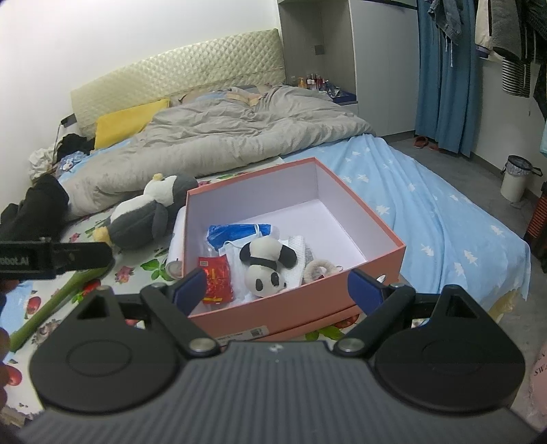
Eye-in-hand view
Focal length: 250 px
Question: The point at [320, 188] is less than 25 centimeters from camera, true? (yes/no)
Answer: No

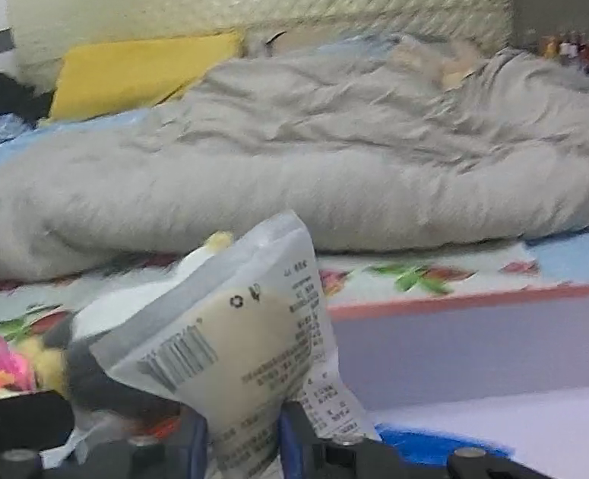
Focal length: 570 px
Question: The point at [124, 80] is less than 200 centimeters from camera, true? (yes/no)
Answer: Yes

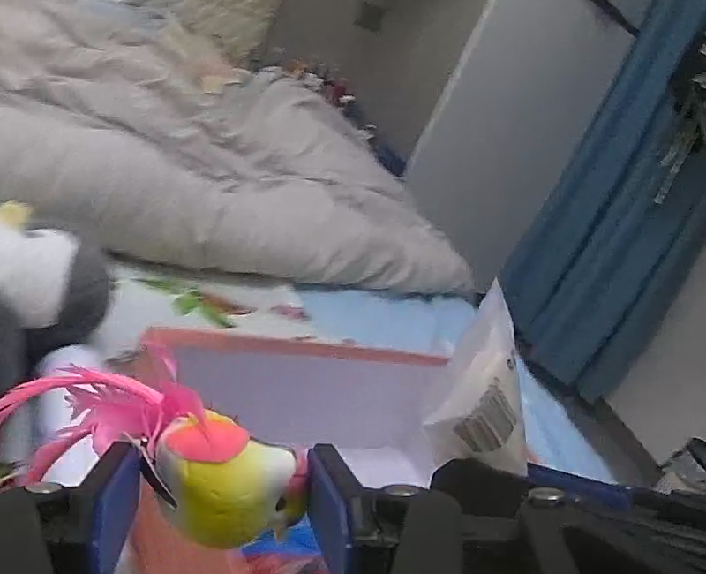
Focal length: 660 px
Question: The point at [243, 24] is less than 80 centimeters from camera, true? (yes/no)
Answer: No

